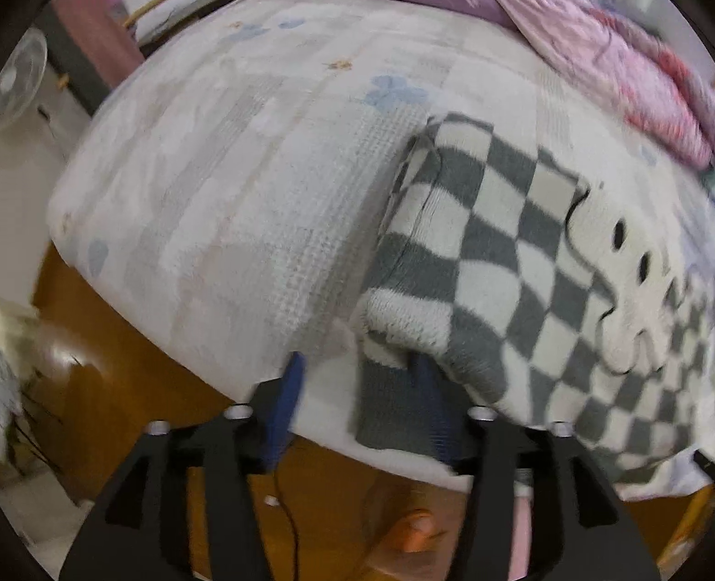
Q1. Estimate how far the spot at (148, 248) lies from the spot at (354, 216) in the physical scene.
A1. 24.9 centimeters

Q2. Estimate the true distance between the spot at (536, 105) and the spot at (184, 173).
A2. 52.6 centimeters

Q3. Does the spot at (354, 216) appear closer to the camera than the spot at (536, 105) in this picture? Write 1 for yes and 0 for no.
A3. 1

Q4. Answer this for the image: the spot at (291, 340) closer to the camera than the spot at (184, 173)? Write 1 for yes and 0 for no.
A4. 1

Q5. camera to the spot at (148, 248) distance pls
A5. 26.4 centimeters

Q6. distance camera the spot at (562, 152)
A6. 27.7 centimeters

Q7. Does the spot at (550, 290) fall at a range of less than 9 centimeters from the camera? Write 1 for yes and 0 for no.
A7. 0

Q8. What is the Euclidean distance between the spot at (291, 340) and the spot at (562, 152)?
A8. 41.9 centimeters

